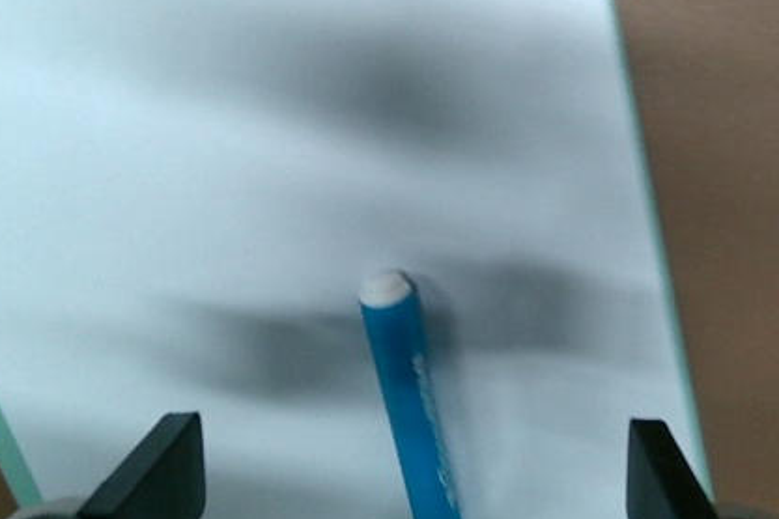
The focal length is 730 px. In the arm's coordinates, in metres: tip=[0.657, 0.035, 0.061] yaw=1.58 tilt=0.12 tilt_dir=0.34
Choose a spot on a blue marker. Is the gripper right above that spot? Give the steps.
Blue marker: pixel (413, 441)
Spot straight below the gripper: (424, 334)
Error right in the image: about -0.004 m
Error up in the image: about -0.034 m
Image right, in the arm's axes = (cos(yaw), sin(yaw)) = (cos(1.58), sin(1.58)) = (-0.009, 1.000)
Image up, in the arm's axes = (-sin(yaw), cos(yaw)) = (-1.000, -0.009)
Move = error right * image right + error up * image up = -0.004 * (-0.009, 1.000) + (-0.034) * (-1.000, -0.009) = (0.034, -0.004) m
Target = tip + move = (0.657, 0.035) + (0.034, -0.004) = (0.691, 0.031) m
Length of the move = sqrt(0.034^2 + (-0.004)^2) = 0.034 m
Lined up (within 0.02 m)? 0.034 >= 0.02, so no
